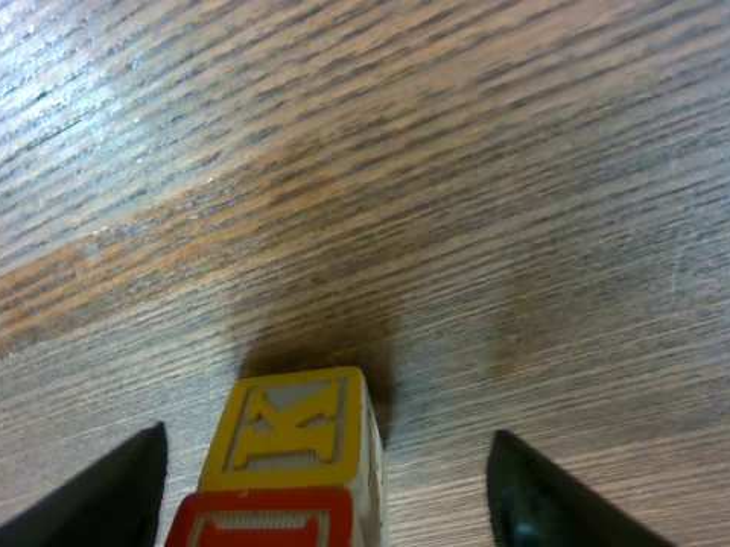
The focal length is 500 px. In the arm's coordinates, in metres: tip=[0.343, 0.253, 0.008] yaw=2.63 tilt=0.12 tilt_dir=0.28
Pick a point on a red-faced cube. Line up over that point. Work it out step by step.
Red-faced cube: pixel (295, 517)
Going straight down, the gripper lands at: (333, 387)
Offset right in the image ~ -0.003 m
Offset up in the image ~ 0.006 m, ignoring height (the point only appears below the landing spot because of the viewpoint)
Image right, in the arm's axes = (cos(yaw), sin(yaw)) = (cos(2.63), sin(2.63)) = (-0.872, 0.490)
Image up, in the arm's axes = (-sin(yaw), cos(yaw)) = (-0.490, -0.872)
Move = offset right * image right + offset up * image up = -0.003 * (-0.872, 0.490) + 0.006 * (-0.490, -0.872) = (0.000, -0.007) m
Goal = tip + move = (0.343, 0.253) + (0.000, -0.007) = (0.343, 0.246) m
Length of the move = sqrt(0.000**2 + (-0.007)**2) = 0.007 m
Lined up before the move (within 0.02 m)? 0.007 < 0.02, so yes
